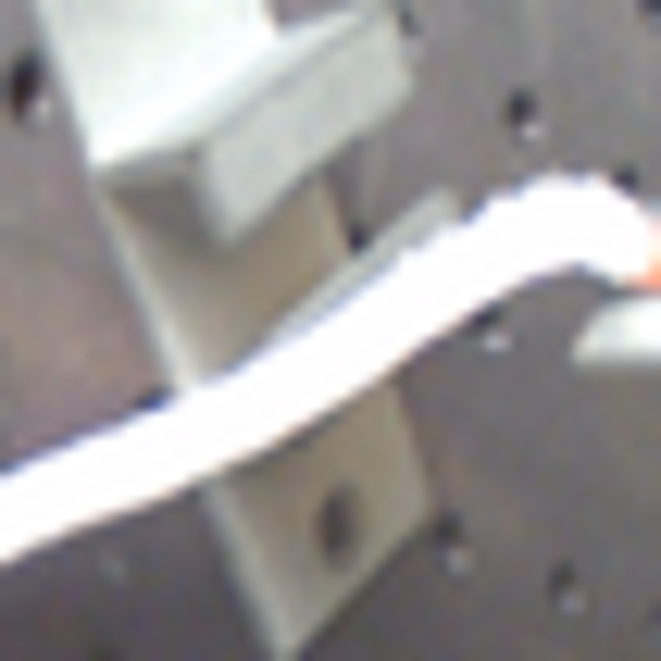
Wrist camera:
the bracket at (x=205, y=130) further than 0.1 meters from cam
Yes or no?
Yes.
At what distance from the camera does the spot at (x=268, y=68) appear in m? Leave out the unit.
0.147
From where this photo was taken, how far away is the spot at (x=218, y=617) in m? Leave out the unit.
0.163
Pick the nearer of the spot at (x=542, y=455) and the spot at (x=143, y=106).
spot at (x=143, y=106)
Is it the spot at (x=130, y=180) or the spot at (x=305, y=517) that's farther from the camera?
spot at (x=305, y=517)
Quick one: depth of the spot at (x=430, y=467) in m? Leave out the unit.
0.183
